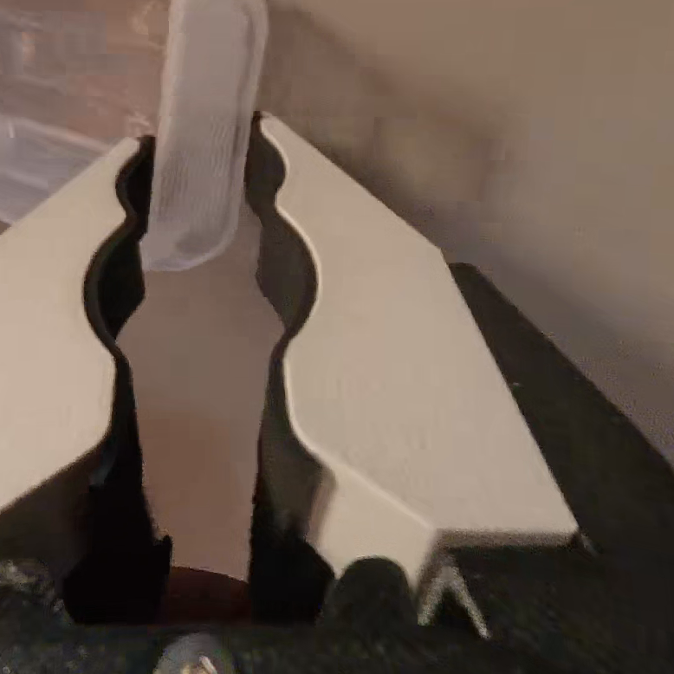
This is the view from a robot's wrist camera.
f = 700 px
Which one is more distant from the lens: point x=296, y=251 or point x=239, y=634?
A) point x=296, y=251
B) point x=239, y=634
A)
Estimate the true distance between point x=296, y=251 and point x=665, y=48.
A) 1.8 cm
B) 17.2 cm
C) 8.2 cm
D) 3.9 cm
C)
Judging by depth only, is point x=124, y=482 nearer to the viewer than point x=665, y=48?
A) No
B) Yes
A)
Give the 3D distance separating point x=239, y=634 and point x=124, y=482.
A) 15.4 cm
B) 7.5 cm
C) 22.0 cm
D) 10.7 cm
A)
